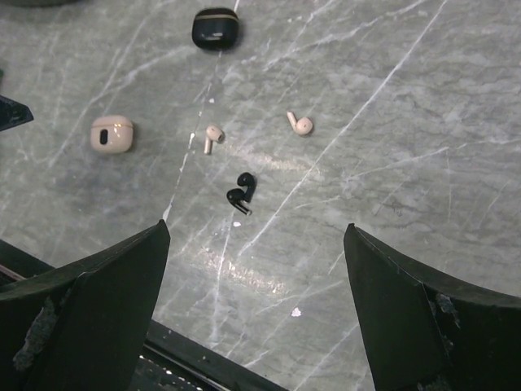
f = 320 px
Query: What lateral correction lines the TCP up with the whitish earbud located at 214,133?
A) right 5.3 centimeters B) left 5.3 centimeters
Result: B
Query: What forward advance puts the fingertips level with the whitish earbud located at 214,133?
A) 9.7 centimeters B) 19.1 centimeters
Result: B
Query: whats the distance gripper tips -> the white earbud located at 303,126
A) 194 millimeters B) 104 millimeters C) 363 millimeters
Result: A
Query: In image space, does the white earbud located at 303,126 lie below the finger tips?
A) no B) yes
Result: A
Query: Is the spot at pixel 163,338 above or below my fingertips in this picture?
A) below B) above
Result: A
